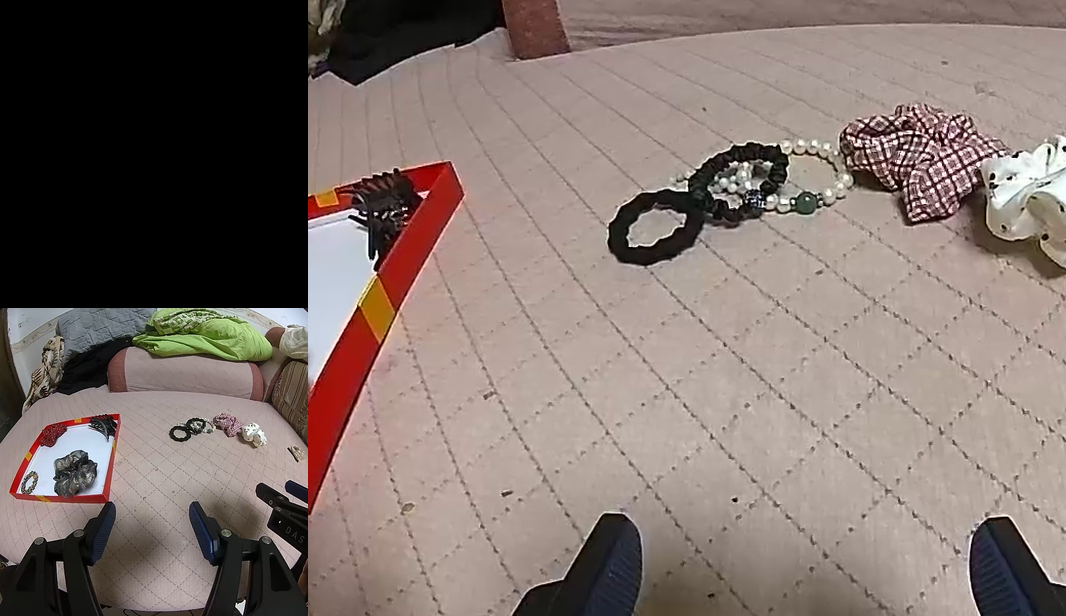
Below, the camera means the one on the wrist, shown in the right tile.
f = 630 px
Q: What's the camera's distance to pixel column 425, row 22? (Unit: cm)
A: 71.7
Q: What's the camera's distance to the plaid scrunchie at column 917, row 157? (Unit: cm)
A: 31.6
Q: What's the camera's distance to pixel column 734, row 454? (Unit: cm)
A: 24.2
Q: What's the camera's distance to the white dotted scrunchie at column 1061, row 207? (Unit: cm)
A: 23.9
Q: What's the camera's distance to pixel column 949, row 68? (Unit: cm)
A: 43.4
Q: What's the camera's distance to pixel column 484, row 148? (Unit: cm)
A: 49.0
